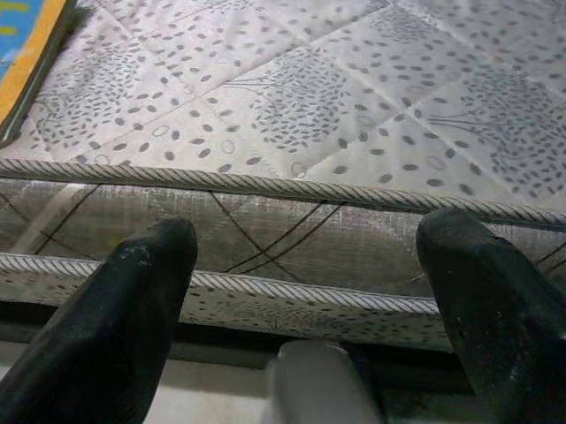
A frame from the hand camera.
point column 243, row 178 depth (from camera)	21.2 centimetres
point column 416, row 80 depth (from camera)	25.1 centimetres
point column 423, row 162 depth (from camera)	21.4 centimetres
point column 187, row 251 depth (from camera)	9.5 centimetres
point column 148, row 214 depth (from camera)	21.4 centimetres
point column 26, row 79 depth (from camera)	25.3 centimetres
